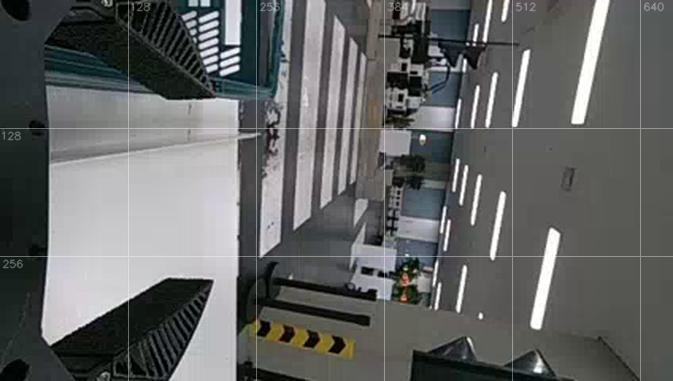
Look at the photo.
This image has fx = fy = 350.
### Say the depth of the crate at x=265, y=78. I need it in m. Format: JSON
{"answer_m": 0.37}

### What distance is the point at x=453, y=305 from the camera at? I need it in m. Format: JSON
{"answer_m": 9.23}

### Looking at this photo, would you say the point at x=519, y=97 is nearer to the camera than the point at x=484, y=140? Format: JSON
{"answer": true}

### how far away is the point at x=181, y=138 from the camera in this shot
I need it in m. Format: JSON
{"answer_m": 0.48}

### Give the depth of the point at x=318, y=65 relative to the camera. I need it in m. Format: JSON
{"answer_m": 3.46}

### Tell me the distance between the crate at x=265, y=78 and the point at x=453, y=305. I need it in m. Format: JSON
{"answer_m": 9.97}

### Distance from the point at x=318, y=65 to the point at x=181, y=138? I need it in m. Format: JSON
{"answer_m": 3.21}

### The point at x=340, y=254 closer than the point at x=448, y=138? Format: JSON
{"answer": true}

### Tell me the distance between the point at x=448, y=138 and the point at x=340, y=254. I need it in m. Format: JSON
{"answer_m": 8.97}

